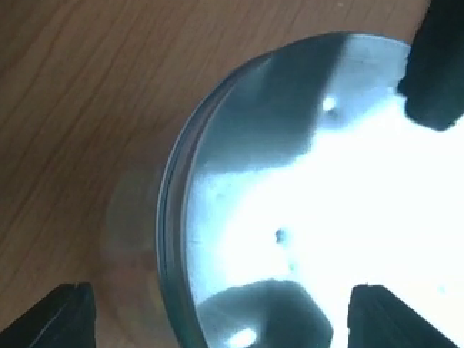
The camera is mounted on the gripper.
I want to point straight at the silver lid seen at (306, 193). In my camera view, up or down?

up

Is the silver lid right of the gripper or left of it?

right

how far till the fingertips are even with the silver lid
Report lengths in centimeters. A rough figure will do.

2 centimetres

